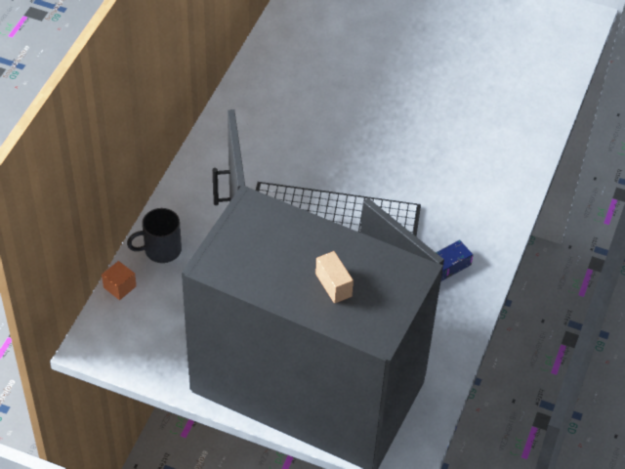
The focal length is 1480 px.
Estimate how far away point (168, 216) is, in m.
3.09
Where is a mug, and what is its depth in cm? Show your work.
Position in the image: (159, 235)
Endpoints: (148, 257), (172, 210)
Size in pixels = sqrt((172 - 148)^2 + (257 - 210)^2) = 53 px
Actual size: about 11.0 cm
Depth = focal length * actual size / size in pixels = 1480 * 11.0 / 53 = 307.2 cm
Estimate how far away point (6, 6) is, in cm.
488.4
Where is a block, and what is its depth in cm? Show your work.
Position in the image: (118, 280)
Endpoints: (109, 269), (128, 291)
Size in pixels = sqrt((128 - 109)^2 + (291 - 269)^2) = 29 px
Actual size: about 6.0 cm
Depth = focal length * actual size / size in pixels = 1480 * 6.0 / 29 = 306.2 cm
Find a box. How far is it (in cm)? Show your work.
Position in the image: (334, 277)
Endpoints: (321, 256), (347, 298)
Size in pixels = sqrt((347 - 321)^2 + (298 - 256)^2) = 49 px
Actual size: about 8.4 cm
Depth = focal length * actual size / size in pixels = 1480 * 8.4 / 49 = 253.7 cm
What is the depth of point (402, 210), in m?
3.18
